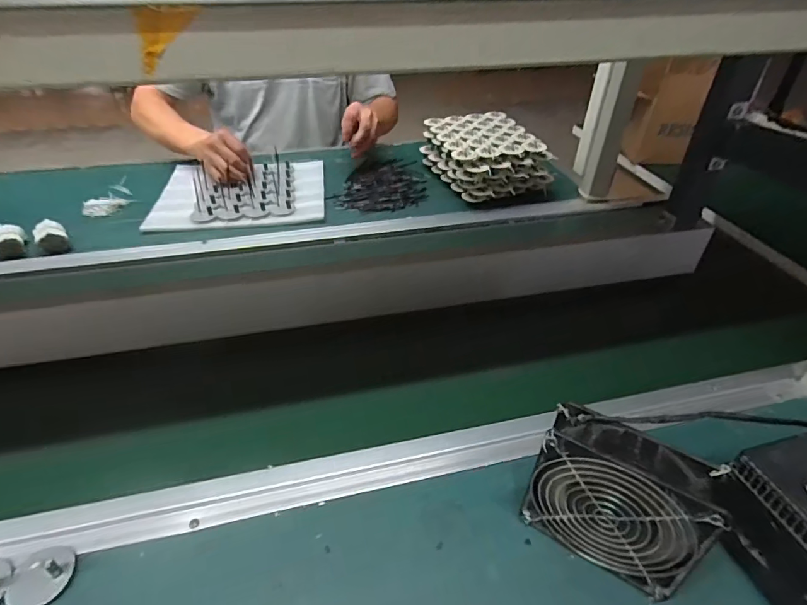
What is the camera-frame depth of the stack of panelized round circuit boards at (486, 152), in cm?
90.3
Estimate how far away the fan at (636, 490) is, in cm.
34.1
